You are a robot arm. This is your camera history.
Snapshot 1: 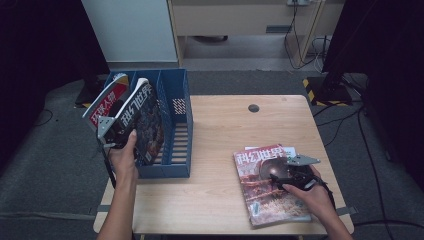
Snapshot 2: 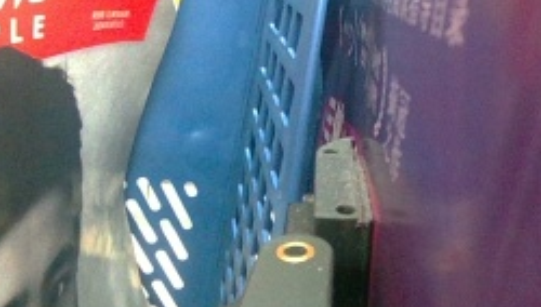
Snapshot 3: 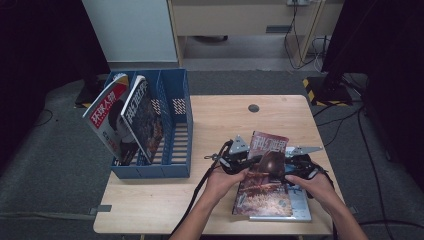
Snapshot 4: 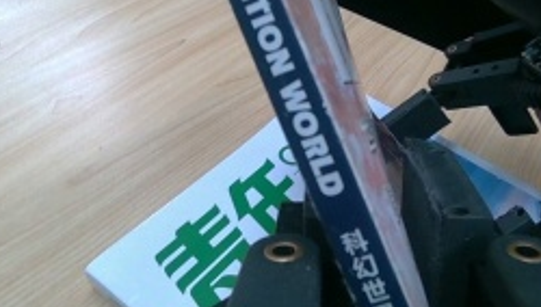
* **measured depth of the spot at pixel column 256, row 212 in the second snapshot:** 172 mm
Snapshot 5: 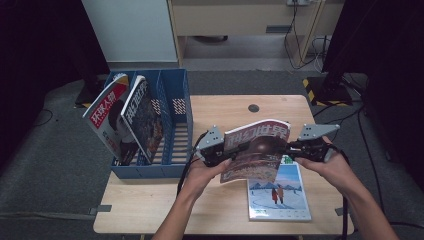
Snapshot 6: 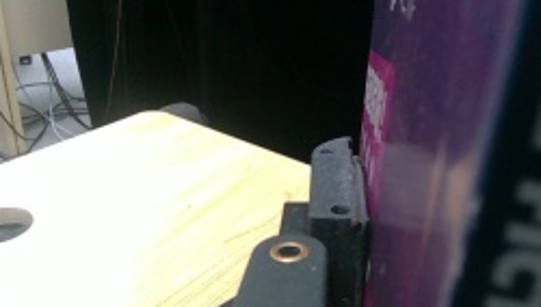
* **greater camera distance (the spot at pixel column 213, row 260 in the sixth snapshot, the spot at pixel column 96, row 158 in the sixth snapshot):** the spot at pixel column 96, row 158 in the sixth snapshot
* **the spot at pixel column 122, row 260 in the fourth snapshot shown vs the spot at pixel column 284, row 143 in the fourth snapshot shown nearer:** the spot at pixel column 122, row 260 in the fourth snapshot shown
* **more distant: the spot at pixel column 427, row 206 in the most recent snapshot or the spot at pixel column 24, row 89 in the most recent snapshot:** the spot at pixel column 24, row 89 in the most recent snapshot
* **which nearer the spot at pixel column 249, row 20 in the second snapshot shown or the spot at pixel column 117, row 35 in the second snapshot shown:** the spot at pixel column 117, row 35 in the second snapshot shown
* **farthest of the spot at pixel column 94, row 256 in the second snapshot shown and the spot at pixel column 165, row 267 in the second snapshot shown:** the spot at pixel column 165, row 267 in the second snapshot shown
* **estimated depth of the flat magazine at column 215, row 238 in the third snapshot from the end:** 220 mm
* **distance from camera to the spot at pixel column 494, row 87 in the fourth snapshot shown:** 215 mm
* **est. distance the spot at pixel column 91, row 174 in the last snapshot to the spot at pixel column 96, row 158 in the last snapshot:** 29 mm
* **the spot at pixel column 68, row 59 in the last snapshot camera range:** 1869 mm
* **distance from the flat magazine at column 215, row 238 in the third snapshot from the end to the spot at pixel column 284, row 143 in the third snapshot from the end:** 71 mm
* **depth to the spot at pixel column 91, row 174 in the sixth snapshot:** 471 mm
